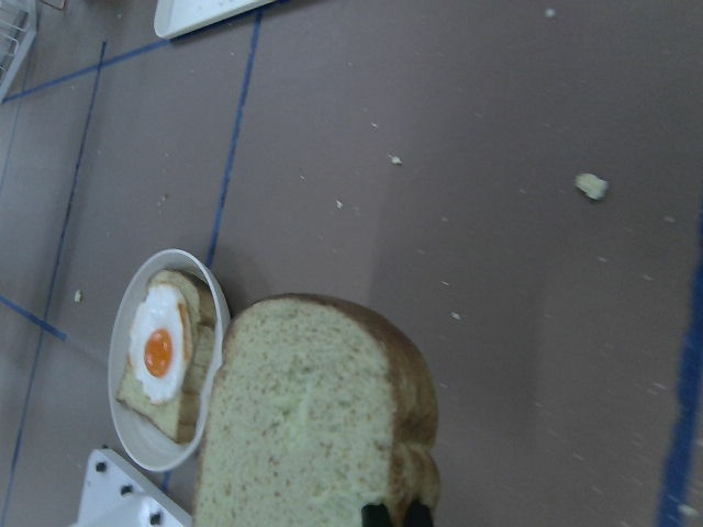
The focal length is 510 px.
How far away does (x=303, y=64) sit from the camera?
1.448 feet

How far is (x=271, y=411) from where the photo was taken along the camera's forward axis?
0.512 ft

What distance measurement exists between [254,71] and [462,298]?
0.32m

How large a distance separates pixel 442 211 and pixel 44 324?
67.6 centimetres

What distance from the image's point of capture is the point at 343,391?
0.14 m

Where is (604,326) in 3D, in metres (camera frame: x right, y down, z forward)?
(0.125, 0.032, 0.252)

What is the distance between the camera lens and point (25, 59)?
106.7cm

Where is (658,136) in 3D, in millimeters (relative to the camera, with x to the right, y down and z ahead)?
(151, -62, 250)

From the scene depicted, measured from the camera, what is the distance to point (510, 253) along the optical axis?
0.953 feet

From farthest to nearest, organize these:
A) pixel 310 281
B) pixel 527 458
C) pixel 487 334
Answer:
pixel 310 281 > pixel 487 334 > pixel 527 458

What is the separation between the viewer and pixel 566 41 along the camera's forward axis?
0.946ft

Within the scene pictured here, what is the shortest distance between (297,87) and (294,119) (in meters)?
0.03

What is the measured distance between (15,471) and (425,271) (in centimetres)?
73.3

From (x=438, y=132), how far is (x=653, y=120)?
126mm

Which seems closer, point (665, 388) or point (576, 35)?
point (665, 388)

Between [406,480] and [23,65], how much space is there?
1273 mm

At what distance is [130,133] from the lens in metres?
0.66

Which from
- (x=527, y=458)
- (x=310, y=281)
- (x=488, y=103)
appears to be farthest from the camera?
(x=310, y=281)

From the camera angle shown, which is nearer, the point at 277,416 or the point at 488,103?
the point at 277,416

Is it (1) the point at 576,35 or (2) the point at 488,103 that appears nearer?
(1) the point at 576,35

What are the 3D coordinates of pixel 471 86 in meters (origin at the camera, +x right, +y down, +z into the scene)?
(0.076, -0.112, 0.325)

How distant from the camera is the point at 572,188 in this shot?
27.3cm

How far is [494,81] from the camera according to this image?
315 millimetres
